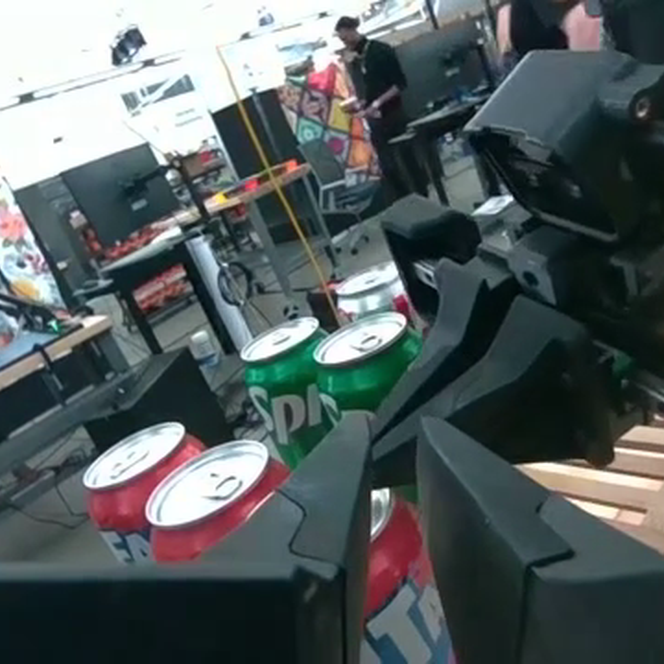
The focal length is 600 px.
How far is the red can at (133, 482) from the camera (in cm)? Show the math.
Real span ≈ 6.3 cm
Edge pixels: (104, 540), (163, 424)
Apparent span = sqrt((163 - 104)^2 + (540 - 424)^2) = 130 px
Distance = focal length * real span / apparent span = 600 * 6.3 / 130 = 29.1 cm
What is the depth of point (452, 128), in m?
4.218
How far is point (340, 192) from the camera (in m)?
5.200
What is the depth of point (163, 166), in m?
3.369
